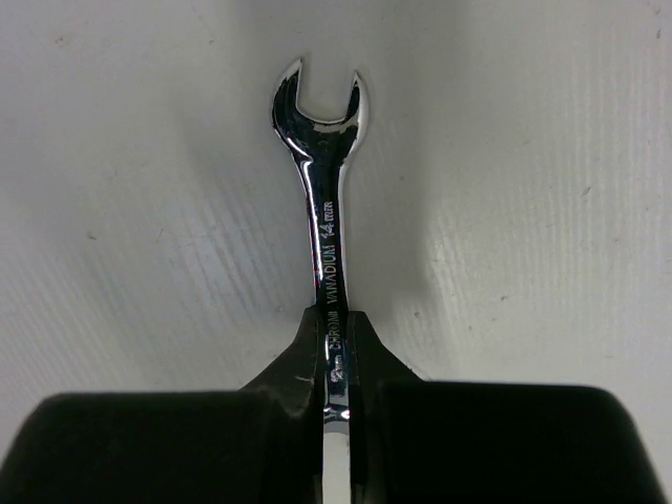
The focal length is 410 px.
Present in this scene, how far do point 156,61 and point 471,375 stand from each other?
15.3 cm

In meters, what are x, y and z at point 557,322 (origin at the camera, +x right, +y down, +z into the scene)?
(0.079, 0.025, 0.151)

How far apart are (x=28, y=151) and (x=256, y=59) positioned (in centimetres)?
8.0

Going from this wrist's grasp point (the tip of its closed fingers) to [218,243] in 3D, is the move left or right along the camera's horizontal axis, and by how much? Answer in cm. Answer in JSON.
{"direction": "left", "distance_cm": 4.0}

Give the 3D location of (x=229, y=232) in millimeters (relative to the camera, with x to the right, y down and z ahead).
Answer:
(-38, -8, 140)

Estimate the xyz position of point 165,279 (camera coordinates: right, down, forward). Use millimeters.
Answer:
(-63, 9, 148)

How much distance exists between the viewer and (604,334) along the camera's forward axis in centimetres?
15.2

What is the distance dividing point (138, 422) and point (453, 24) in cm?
12.2

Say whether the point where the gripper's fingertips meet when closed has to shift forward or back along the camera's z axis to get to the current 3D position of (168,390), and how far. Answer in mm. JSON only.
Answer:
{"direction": "forward", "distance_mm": 19}

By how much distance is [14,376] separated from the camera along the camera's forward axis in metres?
0.168

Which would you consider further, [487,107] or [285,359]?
[487,107]

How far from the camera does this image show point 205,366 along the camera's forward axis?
0.162m

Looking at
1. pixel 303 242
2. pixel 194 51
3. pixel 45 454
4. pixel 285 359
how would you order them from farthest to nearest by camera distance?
1. pixel 303 242
2. pixel 194 51
3. pixel 285 359
4. pixel 45 454

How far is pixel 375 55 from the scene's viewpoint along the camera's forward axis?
0.118m

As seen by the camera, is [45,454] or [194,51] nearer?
[45,454]

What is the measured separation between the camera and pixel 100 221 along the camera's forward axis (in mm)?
140

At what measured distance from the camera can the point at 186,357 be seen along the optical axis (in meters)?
0.161

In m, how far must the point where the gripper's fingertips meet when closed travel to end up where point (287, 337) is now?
0.021

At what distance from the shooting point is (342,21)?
0.376 feet

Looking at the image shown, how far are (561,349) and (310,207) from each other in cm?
10.9

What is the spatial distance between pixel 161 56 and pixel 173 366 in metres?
0.112

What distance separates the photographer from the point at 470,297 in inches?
5.79

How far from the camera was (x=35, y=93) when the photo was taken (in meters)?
0.124

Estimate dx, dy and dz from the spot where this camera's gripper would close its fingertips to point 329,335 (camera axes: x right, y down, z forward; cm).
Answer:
(-0.2, 0.5, -0.2)

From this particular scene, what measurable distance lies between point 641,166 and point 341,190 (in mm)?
94

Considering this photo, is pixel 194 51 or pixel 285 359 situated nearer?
pixel 285 359

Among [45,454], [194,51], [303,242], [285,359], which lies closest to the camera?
[45,454]
